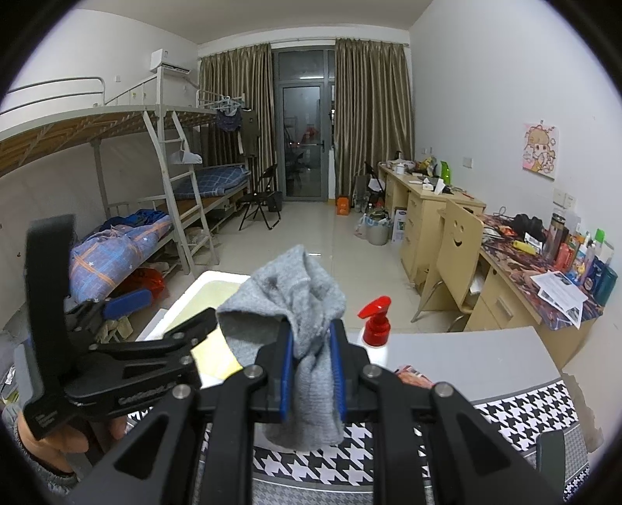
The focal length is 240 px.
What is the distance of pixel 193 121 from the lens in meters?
2.372

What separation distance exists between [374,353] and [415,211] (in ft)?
5.547

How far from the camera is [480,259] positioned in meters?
0.850

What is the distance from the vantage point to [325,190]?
12.312 ft

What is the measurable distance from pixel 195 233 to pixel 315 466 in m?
2.320

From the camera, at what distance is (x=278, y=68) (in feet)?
9.123

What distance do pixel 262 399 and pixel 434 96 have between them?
126.12 inches

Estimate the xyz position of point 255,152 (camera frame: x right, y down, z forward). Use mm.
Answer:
(-844, -1682, 3240)

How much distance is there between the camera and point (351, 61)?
2504 millimetres

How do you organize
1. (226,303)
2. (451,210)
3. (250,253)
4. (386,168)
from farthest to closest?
1. (386,168)
2. (250,253)
3. (451,210)
4. (226,303)

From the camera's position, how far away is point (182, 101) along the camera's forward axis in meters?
2.582

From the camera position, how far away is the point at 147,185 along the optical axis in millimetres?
2309

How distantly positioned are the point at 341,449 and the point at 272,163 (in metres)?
3.735

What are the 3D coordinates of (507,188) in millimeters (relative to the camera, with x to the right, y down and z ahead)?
(1319, -510, 1136)

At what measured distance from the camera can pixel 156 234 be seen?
146.7cm

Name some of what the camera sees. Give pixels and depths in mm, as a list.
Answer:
- grey cloth [299, 307]: 108 mm
- red-topped pump bottle [374, 326]: 228 mm

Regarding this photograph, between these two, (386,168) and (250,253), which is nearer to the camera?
(250,253)

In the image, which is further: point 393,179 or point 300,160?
point 300,160
